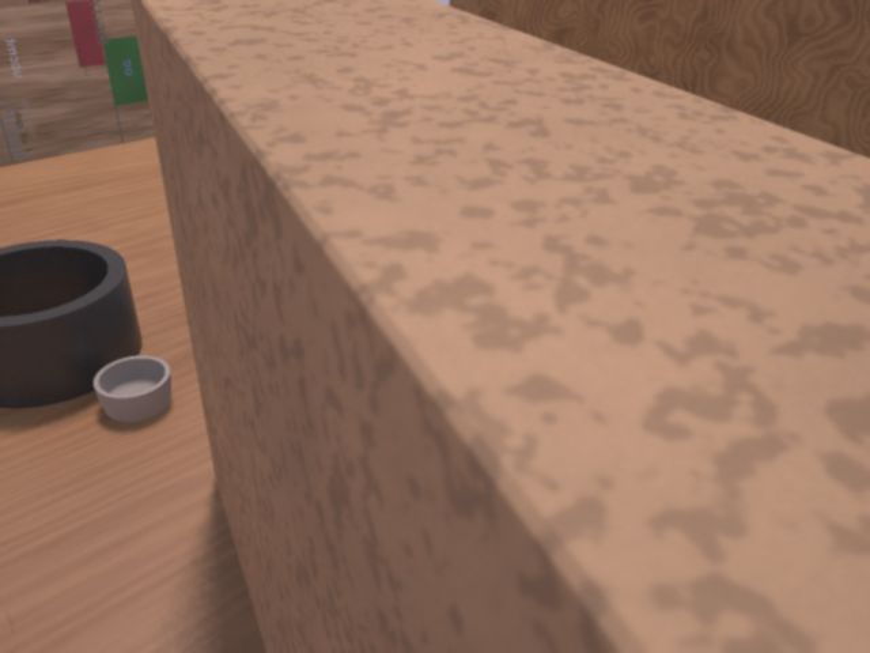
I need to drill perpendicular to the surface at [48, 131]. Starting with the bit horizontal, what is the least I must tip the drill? about 0 deg
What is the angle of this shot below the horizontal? about 32 deg
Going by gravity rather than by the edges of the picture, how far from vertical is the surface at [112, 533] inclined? about 90 deg
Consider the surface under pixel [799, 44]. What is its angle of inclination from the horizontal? about 90 deg
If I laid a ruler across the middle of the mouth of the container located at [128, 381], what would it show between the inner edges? about 0.031 metres
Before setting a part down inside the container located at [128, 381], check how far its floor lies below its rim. about 0.012 metres
